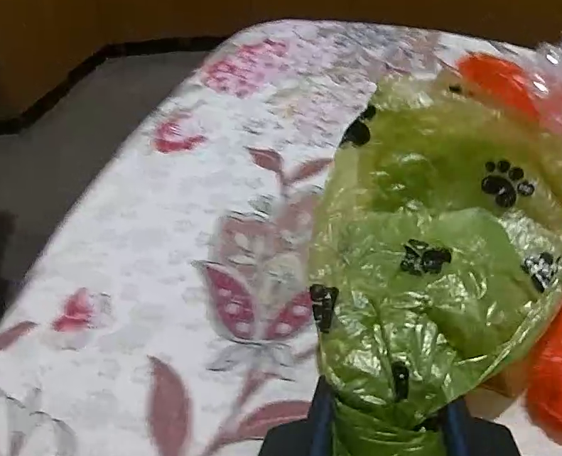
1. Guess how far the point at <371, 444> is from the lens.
around 9.5 cm
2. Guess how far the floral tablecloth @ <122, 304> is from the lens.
around 16.5 cm
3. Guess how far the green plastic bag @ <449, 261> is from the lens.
around 11.3 cm
